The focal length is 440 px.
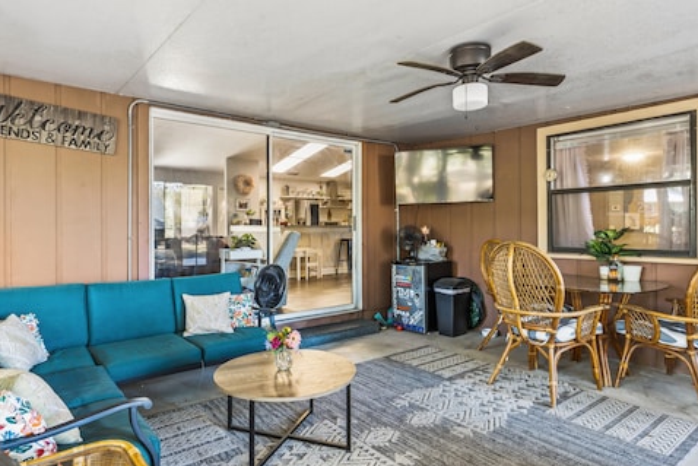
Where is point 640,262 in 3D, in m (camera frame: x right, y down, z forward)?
(2.79, 0.27, 4.20)

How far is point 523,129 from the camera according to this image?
16.7ft

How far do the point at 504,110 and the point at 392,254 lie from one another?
104 inches

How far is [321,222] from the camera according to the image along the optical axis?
32.0ft

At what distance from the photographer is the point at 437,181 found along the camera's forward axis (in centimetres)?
561

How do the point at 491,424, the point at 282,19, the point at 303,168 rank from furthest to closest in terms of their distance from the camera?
1. the point at 303,168
2. the point at 491,424
3. the point at 282,19

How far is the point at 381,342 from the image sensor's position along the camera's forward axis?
5.03m

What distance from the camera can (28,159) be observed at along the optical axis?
340 cm

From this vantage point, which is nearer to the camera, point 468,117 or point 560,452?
point 560,452

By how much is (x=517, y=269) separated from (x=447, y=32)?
189cm

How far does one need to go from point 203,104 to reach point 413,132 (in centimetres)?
259

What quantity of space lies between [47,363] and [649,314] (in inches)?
165

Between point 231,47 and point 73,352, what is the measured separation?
236cm

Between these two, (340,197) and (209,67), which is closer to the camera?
(209,67)

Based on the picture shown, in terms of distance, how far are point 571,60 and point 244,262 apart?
3627mm

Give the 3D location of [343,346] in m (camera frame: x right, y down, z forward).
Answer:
(-0.06, 1.25, 4.85)

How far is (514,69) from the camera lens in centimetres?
327

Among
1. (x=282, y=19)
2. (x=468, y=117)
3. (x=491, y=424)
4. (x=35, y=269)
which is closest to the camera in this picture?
(x=282, y=19)

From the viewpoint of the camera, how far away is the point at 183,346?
3232mm

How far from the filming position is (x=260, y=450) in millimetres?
2557

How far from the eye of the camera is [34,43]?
2.71m

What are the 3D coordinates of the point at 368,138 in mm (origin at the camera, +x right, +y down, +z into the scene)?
(265, -1281, 5819)

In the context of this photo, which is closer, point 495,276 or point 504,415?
point 504,415
